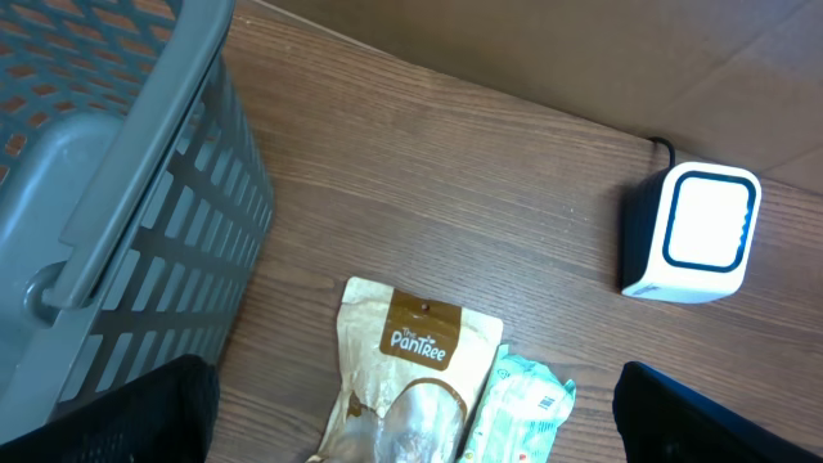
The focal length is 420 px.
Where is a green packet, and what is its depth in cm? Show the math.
Location: (527, 403)
Edges: (480, 402), (557, 430)
Apparent size = √((557 − 480)² + (430 − 402)²) = 82 px
Actual size ≈ 7.6 cm
Depth = focal length × actual size ÷ apparent size = 420 × 7.6 ÷ 82 = 38.9 cm
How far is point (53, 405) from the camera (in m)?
0.148
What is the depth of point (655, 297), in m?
0.411
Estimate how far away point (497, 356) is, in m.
0.389
